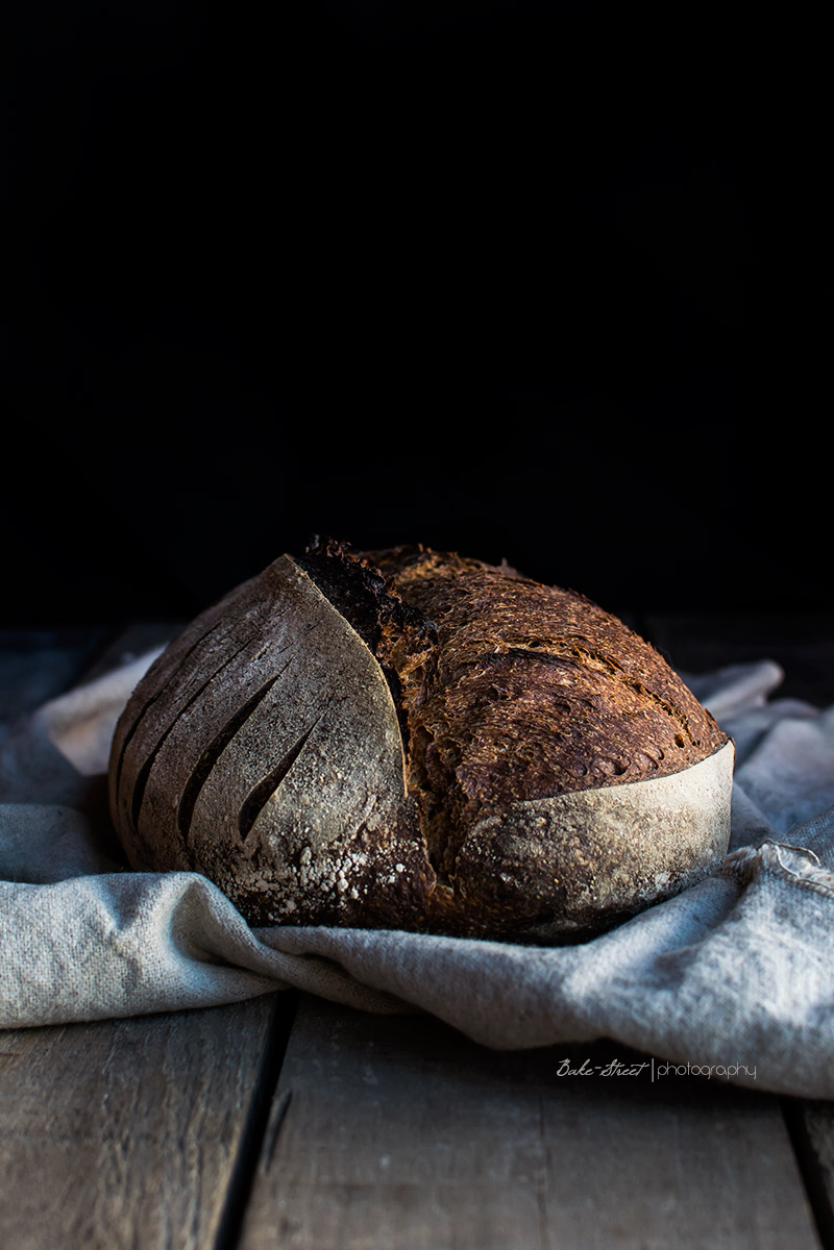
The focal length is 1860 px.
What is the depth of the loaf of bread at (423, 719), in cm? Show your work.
Endpoints: (113, 731), (733, 774)
True span ≈ 19.3 cm
Apparent span = √((733 − 113)² + (774 − 731)²) = 621 px
Distance = focal length × true span ÷ apparent span = 1860 × 19.3 ÷ 621 = 57.8 cm
